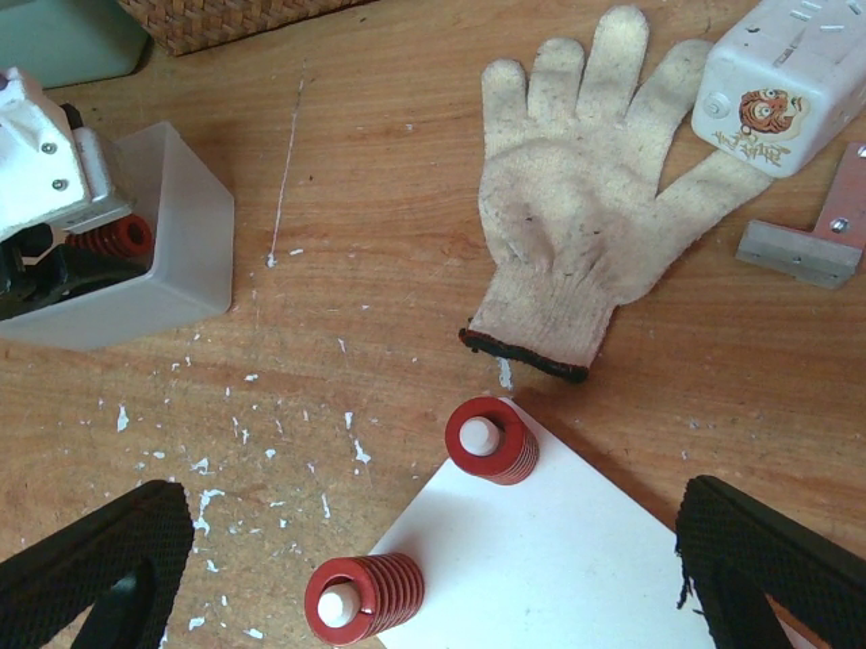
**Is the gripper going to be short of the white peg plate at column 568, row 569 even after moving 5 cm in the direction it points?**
yep

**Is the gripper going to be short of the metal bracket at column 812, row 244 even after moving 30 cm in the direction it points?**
nope

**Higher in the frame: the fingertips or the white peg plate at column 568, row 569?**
the fingertips

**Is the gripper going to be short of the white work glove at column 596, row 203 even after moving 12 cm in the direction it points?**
yep

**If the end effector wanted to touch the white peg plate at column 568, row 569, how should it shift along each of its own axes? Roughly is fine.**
right 6 cm, down 12 cm and forward 8 cm

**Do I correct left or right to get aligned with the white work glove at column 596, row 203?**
right

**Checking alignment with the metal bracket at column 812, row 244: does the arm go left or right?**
right

